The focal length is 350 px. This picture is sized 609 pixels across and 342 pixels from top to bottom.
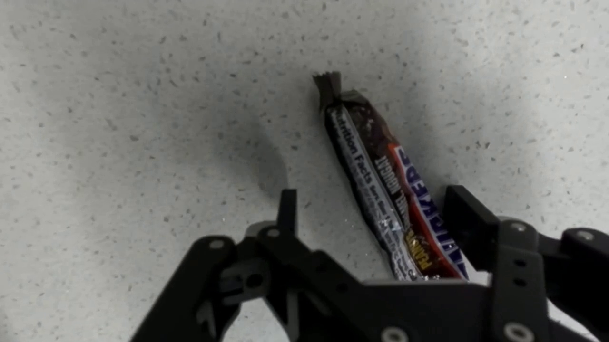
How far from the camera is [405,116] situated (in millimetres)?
158

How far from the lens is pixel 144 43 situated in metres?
0.16

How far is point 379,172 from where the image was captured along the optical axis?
137mm

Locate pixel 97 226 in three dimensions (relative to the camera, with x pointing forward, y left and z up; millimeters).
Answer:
(192, 116, -33)

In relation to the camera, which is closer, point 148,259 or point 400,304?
point 400,304

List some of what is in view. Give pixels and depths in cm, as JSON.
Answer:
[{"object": "candy bar", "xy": [380, 190], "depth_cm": 13.9}]

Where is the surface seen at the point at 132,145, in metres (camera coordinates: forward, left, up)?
(0.177, 0.089, 0.011)

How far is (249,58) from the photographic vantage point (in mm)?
159

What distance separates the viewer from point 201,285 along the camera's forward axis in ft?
0.31

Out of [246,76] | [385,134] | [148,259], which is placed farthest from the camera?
[148,259]

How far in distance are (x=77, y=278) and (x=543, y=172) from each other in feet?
0.83

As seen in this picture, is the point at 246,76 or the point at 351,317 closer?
the point at 351,317

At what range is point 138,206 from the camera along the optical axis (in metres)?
0.19

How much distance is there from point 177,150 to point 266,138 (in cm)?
4.6

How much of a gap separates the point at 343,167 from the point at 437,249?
2.16 inches

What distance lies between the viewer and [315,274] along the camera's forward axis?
0.291 ft

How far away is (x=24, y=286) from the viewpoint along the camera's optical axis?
0.21 meters

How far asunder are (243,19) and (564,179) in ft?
0.53
